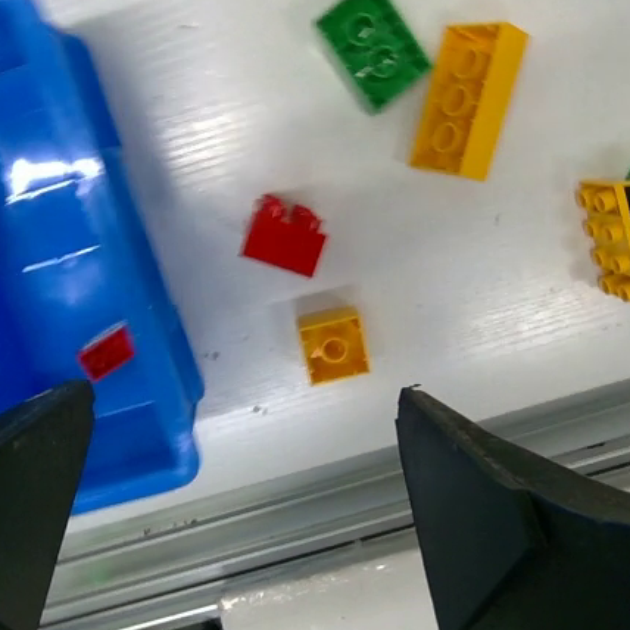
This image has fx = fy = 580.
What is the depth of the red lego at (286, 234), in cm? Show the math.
Real span ≈ 3.1 cm
Edges: (250, 223), (322, 246)
Span in pixels = √((322 - 250)² + (246 - 223)²) = 76 px
Distance = focal length × real span / span in pixels = 580 × 3.1 / 76 = 23.7 cm
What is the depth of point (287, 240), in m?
0.24
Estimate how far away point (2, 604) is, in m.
0.10
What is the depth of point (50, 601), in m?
0.37
